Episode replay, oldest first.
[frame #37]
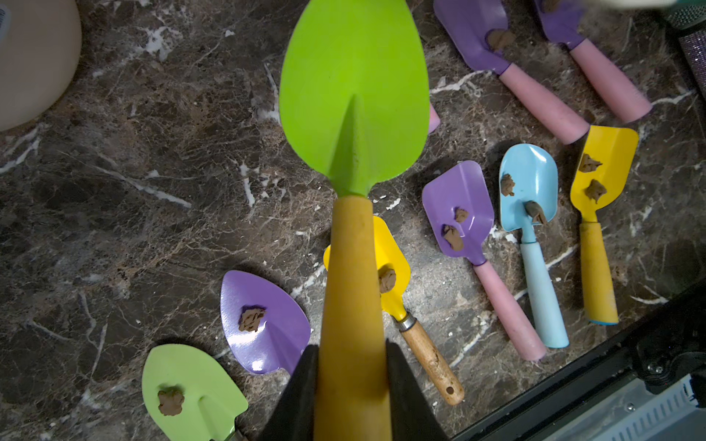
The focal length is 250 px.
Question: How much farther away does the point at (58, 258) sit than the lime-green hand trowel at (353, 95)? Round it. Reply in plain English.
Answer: I'd say 4 in.

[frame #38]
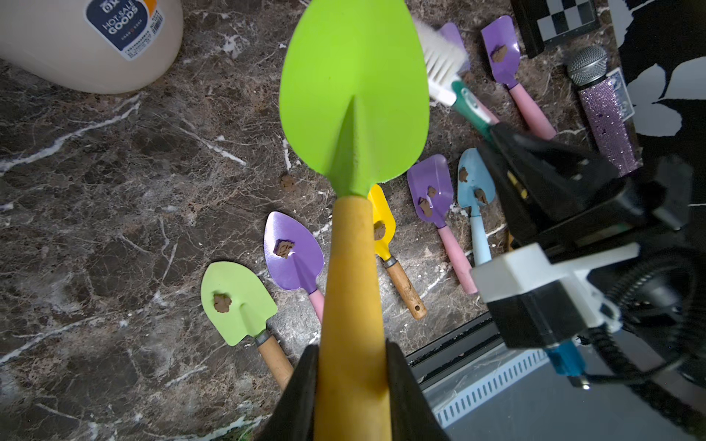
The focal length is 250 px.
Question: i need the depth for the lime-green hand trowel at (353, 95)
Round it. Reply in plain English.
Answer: Roughly 5 in.

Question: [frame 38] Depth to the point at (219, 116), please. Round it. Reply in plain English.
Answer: Its depth is about 12 in.

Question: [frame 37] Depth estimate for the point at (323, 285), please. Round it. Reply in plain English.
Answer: Somewhere near 10 in.

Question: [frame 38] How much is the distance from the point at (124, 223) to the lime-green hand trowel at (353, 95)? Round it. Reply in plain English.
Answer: That's roughly 12 in.

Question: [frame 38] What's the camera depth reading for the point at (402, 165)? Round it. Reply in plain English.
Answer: Approximately 5 in.

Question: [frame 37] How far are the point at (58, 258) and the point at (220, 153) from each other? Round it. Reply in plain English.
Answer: I'd say 6 in.

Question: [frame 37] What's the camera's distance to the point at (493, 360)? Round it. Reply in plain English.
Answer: The point at (493, 360) sits about 11 in away.

